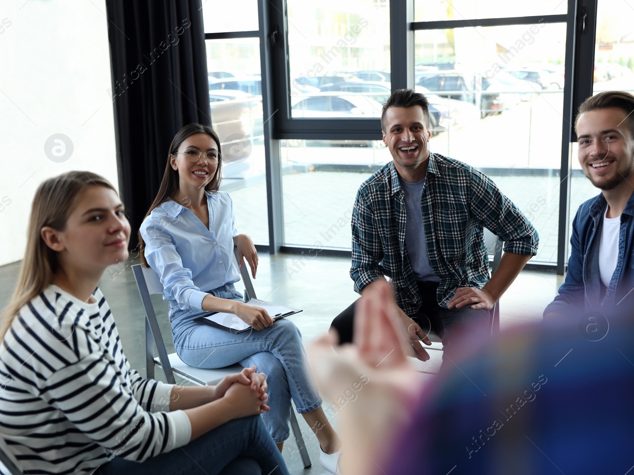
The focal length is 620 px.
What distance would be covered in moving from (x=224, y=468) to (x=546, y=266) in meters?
3.33

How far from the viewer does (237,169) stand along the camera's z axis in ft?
16.7

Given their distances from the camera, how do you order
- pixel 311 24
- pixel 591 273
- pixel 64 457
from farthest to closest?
pixel 311 24
pixel 591 273
pixel 64 457

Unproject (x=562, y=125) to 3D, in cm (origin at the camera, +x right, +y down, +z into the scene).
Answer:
(158, -72, 393)

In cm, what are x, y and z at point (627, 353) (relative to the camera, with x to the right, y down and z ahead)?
(28, 10, 54)

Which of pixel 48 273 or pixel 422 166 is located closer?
pixel 48 273

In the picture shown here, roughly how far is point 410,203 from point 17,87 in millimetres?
3588

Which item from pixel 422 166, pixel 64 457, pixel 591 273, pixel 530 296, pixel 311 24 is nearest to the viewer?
pixel 64 457

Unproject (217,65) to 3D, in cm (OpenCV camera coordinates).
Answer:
(-80, -138, 494)

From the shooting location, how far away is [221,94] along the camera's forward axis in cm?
500

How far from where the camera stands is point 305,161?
4.85 metres

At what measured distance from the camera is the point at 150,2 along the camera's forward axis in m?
4.71

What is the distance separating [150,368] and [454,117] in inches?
115

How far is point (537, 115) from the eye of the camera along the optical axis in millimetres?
4021

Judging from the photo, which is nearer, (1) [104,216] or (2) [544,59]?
(1) [104,216]

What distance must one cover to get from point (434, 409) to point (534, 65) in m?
3.85

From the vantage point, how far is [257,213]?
16.8ft

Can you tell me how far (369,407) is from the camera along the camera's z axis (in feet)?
1.63

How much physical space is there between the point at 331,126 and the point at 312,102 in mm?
239

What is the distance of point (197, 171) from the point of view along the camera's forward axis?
228 cm

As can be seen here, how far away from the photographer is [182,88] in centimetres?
477

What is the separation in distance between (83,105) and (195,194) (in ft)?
10.4

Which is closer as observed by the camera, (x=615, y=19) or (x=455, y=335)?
(x=455, y=335)
